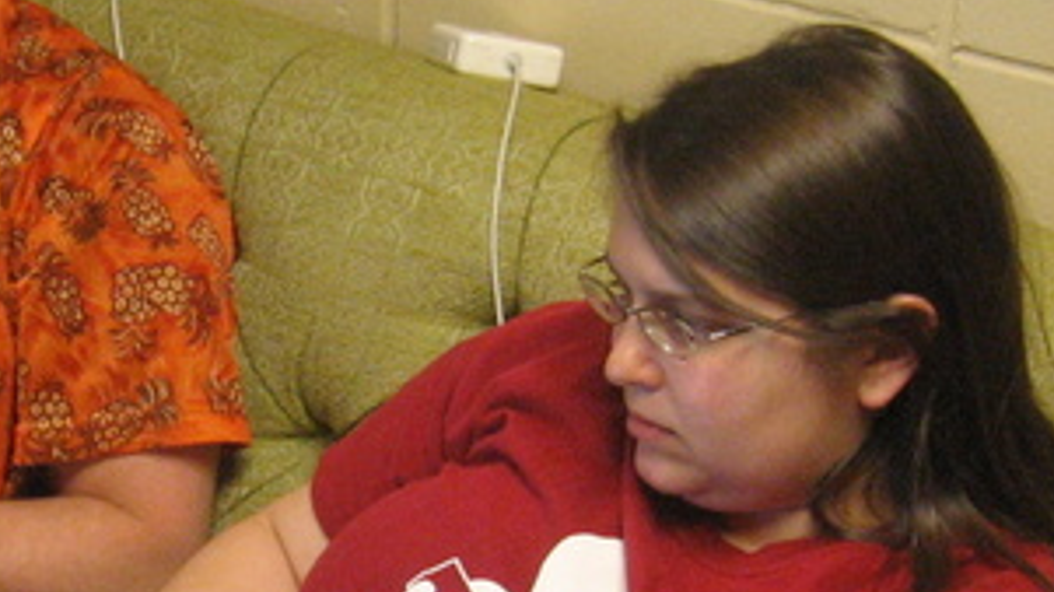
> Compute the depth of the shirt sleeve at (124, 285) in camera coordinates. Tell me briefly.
Its depth is about 2.64 m.
